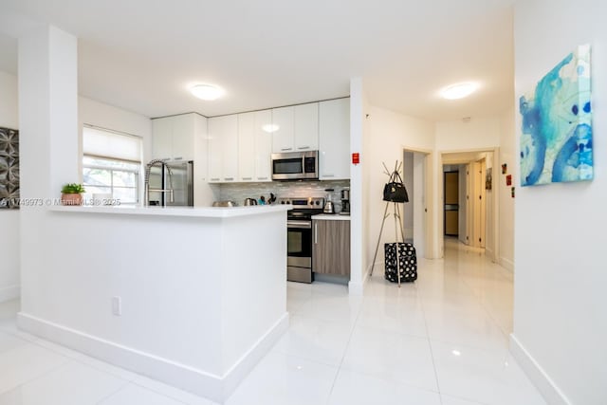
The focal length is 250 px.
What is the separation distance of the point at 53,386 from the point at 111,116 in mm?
3580

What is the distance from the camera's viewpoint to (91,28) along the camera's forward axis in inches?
82.3

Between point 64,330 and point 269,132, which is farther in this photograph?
point 269,132

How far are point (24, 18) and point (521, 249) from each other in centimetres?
404

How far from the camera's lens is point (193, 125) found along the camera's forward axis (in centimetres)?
412

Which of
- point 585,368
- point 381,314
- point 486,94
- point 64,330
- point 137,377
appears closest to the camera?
point 585,368

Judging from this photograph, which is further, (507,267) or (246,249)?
(507,267)

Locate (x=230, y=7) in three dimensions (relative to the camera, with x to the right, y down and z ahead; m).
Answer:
(-0.53, -1.43, 1.85)

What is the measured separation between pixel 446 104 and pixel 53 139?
458cm

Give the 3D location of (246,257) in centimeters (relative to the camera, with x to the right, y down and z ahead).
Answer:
(-35, 34, 157)

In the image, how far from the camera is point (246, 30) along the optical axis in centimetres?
212

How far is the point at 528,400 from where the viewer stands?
1374 mm

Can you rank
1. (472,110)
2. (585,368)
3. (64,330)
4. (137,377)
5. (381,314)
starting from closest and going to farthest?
1. (585,368)
2. (137,377)
3. (64,330)
4. (381,314)
5. (472,110)

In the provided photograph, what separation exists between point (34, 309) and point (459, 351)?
10.9 ft

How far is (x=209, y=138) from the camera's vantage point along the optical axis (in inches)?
173

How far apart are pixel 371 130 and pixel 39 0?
3613 millimetres

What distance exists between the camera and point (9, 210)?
2805 mm

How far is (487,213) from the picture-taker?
477cm

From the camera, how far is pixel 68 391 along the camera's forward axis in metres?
1.43

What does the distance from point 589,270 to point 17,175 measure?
4869 millimetres

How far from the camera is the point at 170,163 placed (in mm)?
4254

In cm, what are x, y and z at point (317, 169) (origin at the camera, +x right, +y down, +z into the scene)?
(20, -49, 370)
